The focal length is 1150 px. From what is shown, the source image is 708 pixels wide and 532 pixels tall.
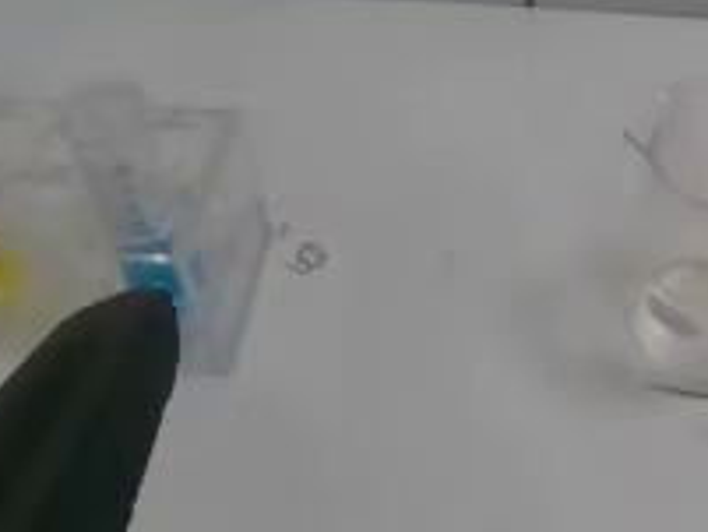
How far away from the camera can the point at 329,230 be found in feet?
1.754

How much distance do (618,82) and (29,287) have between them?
29.9 cm

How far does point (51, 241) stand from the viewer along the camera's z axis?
483mm

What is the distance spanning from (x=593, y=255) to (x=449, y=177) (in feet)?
0.272

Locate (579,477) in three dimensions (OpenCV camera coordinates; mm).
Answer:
(88, 82, 432)

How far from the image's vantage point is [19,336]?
0.514m

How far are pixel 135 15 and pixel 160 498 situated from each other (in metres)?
0.310

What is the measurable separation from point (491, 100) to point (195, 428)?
229 mm

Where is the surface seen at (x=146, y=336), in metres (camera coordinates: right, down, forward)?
(-0.019, 0.007, 0.112)

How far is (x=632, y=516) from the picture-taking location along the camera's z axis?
1.372ft

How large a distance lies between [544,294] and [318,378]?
10.5cm

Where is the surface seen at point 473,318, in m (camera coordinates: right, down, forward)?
(0.053, 0.023, 0.491)

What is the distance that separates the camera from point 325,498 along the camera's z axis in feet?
1.444

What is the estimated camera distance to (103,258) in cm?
47.7

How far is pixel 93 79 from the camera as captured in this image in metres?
0.629

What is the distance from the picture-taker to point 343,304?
0.504 metres

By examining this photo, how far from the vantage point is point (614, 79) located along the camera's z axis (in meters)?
0.584
